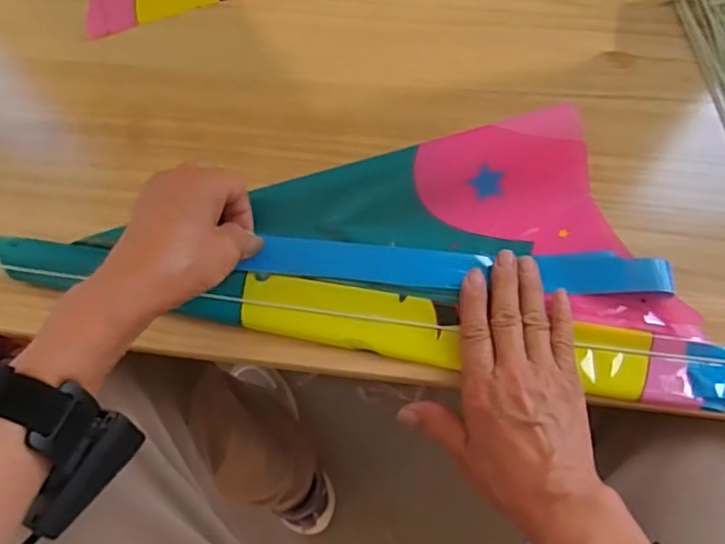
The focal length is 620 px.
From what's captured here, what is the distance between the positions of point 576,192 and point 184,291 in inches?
11.37

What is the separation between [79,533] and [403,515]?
21.22 inches

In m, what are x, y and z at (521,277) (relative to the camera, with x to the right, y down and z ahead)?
(0.113, 0.004, 0.438)

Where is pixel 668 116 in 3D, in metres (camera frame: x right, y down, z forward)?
(0.249, -0.126, 0.495)

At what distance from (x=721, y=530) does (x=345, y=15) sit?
494mm

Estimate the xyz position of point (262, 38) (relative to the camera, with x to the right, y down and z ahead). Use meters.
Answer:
(-0.085, -0.201, 0.540)

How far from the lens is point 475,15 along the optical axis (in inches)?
21.08

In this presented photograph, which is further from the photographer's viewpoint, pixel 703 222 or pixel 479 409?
pixel 703 222

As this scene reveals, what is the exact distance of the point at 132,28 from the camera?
1.802ft

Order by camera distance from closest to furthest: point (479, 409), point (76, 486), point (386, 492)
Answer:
point (76, 486), point (479, 409), point (386, 492)

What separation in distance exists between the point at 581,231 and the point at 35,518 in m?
0.39

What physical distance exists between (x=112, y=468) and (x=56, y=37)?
1.233ft

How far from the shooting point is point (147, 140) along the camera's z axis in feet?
1.68

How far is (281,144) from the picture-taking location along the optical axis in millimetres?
509

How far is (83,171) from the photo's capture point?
1.665ft

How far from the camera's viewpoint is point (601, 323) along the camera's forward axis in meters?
0.43

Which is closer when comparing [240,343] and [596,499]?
[596,499]

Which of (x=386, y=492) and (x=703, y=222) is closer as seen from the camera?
(x=703, y=222)

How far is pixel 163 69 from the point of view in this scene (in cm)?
53.2

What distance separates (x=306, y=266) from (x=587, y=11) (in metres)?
0.33

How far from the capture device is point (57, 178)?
0.51 metres

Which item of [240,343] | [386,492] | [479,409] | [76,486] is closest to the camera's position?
[76,486]

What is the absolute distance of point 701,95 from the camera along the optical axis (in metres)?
0.49
